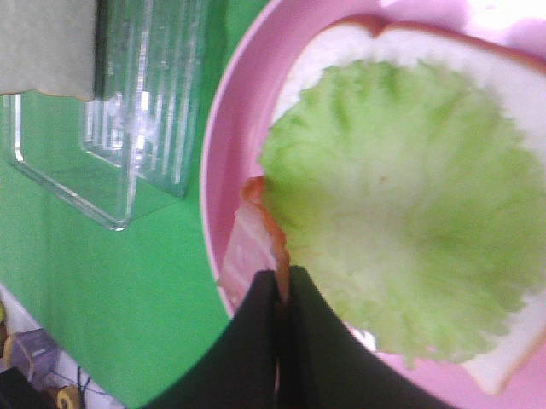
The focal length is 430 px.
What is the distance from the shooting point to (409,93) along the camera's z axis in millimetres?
144

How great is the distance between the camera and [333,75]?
0.16m

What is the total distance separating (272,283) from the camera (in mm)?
106

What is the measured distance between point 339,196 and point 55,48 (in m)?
0.21

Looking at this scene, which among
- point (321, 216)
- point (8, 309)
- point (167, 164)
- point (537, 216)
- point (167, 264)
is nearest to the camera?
point (537, 216)

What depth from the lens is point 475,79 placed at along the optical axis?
13.2 centimetres

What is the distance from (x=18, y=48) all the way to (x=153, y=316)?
19.6 cm

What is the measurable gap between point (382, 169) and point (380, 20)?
59mm

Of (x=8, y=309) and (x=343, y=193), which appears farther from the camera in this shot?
(x=8, y=309)

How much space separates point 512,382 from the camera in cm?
16.4

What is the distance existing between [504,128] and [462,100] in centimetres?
1.5

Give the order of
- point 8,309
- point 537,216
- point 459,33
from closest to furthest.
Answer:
point 537,216 < point 459,33 < point 8,309

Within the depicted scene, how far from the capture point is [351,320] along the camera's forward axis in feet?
0.59

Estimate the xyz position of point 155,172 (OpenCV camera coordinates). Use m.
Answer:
(-0.076, -0.010, 0.277)

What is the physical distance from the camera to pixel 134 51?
0.27 meters

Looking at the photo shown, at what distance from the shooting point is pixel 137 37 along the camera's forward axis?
0.27 metres

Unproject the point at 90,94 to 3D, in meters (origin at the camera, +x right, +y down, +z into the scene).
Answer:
(-0.124, -0.065, 0.294)

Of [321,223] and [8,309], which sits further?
[8,309]

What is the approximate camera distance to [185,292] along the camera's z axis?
0.28 m

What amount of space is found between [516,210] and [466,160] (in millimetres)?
21

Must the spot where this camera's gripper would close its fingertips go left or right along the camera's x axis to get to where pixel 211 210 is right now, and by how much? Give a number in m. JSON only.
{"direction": "left", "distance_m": 0.030}

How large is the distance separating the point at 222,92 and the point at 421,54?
8.7 centimetres

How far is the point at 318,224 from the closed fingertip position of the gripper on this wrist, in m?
0.06

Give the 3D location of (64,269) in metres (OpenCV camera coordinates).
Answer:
(-0.184, 0.072, 0.380)

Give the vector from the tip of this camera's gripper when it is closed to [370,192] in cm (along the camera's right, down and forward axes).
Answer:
(3.6, -3.0, 3.8)

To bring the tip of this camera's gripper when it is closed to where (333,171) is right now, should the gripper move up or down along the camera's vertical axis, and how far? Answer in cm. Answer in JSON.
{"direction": "up", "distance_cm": 3.8}

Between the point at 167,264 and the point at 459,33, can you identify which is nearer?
the point at 459,33
